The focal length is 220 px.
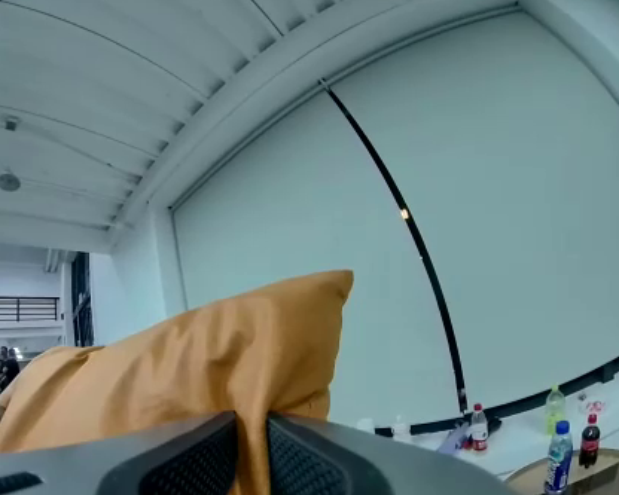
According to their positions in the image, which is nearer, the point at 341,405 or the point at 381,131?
the point at 341,405

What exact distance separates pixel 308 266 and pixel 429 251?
61.7 centimetres

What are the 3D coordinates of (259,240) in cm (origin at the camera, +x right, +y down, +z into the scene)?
(-32.3, -5.5, 146.3)

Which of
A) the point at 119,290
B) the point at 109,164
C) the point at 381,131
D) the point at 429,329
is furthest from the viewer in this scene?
the point at 119,290

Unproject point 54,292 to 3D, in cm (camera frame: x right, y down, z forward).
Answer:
(-640.0, 75.0, 329.3)

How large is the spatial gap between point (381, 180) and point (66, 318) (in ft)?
21.990

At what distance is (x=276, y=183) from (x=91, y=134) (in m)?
1.535

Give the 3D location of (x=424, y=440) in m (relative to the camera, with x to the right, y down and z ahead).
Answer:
(0.624, 0.866, 0.813)

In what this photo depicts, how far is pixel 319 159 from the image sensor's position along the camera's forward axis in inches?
54.73

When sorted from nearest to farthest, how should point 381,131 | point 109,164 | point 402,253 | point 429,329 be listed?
1. point 429,329
2. point 402,253
3. point 381,131
4. point 109,164

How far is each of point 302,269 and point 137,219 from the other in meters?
1.918

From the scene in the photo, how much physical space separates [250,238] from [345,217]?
642mm

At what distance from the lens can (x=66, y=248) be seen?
5.317ft

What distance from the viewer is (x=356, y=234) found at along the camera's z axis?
47.63 inches

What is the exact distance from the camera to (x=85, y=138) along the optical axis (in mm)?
1195

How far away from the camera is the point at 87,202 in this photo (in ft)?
5.418

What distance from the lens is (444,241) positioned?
1026 mm

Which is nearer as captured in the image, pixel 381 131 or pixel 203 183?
pixel 381 131

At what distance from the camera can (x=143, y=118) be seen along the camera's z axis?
138.3cm

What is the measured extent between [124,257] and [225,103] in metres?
1.911

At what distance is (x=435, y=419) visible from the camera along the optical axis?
2.739ft

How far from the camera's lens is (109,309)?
1985 mm

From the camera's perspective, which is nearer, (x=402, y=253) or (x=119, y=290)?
(x=402, y=253)
